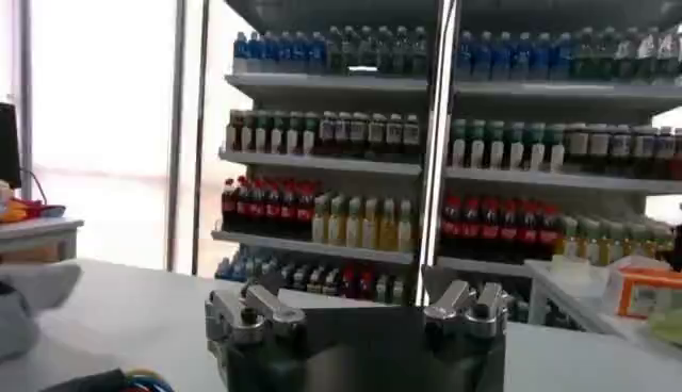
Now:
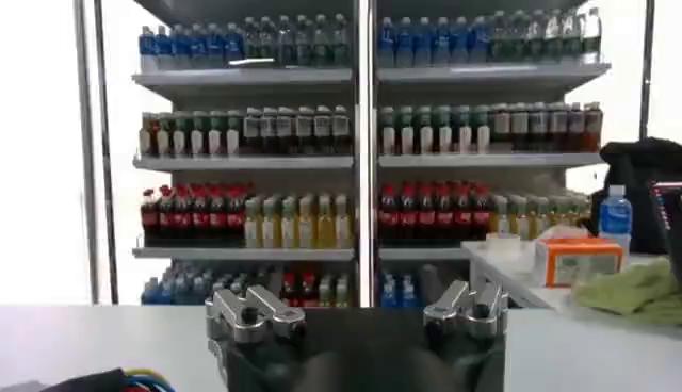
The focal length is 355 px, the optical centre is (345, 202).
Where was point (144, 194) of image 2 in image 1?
[225, 182]
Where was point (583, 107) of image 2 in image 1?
[674, 132]
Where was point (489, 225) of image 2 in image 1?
[555, 246]
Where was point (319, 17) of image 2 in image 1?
[400, 29]
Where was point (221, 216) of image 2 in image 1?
[291, 210]
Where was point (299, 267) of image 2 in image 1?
[359, 266]
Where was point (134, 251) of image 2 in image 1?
[212, 233]
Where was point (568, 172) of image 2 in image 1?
[649, 199]
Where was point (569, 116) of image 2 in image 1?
[657, 141]
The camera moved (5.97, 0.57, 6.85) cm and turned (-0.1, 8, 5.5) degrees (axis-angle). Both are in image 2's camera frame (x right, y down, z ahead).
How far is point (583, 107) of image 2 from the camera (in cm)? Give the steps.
In image 1: (674, 132)
Lens distortion: small
With the camera's turn undone = (674, 132) rotated by (0.1, -8, -5.5) degrees = (585, 113)
Shift in y = 113 - 107 = 6 px, too small to triangulate
Depth by eye: about 131.1 cm
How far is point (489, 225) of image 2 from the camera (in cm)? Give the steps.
In image 1: (555, 246)
Lens distortion: small
With the camera's turn undone = (555, 246) rotated by (0.1, -8, -5.5) degrees = (496, 226)
Shift in x = 496 - 489 = 7 px, too small to triangulate
Depth by eye: about 133.8 cm
